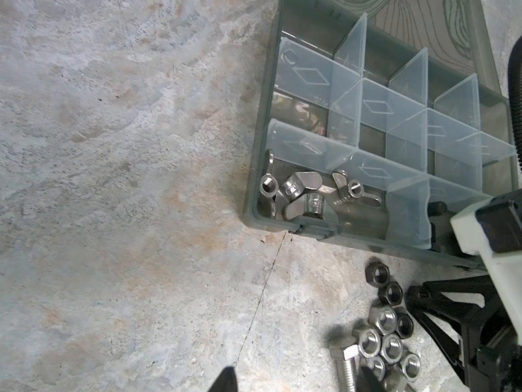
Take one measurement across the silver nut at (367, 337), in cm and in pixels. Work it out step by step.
Physical size ≈ 2.7 cm
Opposite edges: (363, 325), (374, 356)
Size in pixels = √((374 - 363)² + (356 - 325)²) = 33 px
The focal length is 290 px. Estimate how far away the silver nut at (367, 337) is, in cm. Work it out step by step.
Distance = focal length · physical size / size in pixels = 290 · 2.7 / 33 = 23.7 cm
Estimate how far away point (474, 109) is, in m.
0.30
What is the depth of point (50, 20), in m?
0.21
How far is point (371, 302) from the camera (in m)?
0.28
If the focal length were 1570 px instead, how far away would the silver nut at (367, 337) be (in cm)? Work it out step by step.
Distance = focal length · physical size / size in pixels = 1570 · 2.7 / 33 = 128.5 cm
